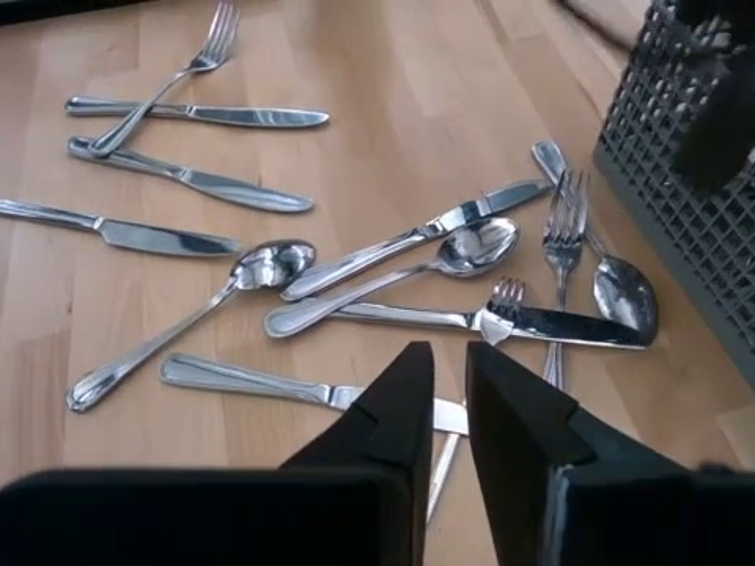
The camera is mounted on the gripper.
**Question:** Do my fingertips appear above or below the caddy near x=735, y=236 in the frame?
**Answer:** Below

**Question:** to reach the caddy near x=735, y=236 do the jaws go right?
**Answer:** Yes

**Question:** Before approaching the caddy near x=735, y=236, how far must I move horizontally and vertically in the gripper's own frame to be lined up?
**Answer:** Right: 0.177 m, down: 0.022 m

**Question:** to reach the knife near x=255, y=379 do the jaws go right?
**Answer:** No

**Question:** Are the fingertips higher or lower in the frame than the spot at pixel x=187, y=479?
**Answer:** Higher

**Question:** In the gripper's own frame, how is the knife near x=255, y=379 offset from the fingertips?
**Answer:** Left: 0.102 m, down: 0.112 m, forward: 0.176 m

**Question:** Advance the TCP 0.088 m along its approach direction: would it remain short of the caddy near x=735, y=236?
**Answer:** Yes

